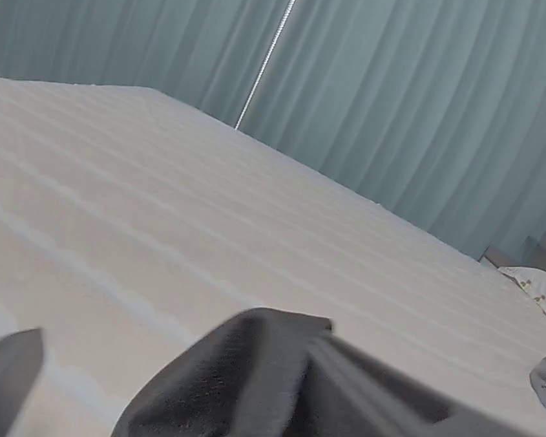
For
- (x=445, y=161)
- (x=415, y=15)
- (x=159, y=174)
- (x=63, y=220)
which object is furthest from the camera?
(x=445, y=161)

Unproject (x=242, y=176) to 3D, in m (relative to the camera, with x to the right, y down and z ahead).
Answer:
(-0.055, -0.078, 0.631)

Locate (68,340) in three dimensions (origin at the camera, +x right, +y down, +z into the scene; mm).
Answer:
(-108, 73, 160)

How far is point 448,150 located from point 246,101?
2.921 ft

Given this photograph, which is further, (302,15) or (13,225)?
(302,15)

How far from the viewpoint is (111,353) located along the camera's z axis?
6.78 inches

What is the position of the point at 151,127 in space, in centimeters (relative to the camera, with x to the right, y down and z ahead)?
(-24.1, -18.4, 63.2)

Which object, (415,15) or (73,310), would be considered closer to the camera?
(73,310)

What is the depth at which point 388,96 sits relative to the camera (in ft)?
4.428

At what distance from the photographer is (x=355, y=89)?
134.7cm

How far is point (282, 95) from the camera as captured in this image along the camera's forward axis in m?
1.375

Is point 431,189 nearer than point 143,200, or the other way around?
point 143,200

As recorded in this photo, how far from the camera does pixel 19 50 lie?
1.358 m

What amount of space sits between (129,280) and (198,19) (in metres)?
1.398

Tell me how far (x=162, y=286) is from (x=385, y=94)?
1.349m

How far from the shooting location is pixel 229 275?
311 mm

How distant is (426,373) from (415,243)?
1.968 ft

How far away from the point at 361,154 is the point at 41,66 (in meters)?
1.697

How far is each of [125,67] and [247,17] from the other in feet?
2.044

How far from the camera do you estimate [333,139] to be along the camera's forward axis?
4.672 ft

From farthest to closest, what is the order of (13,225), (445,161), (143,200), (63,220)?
(445,161) → (143,200) → (63,220) → (13,225)

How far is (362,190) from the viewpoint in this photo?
1.491 metres

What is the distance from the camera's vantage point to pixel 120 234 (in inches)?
10.65
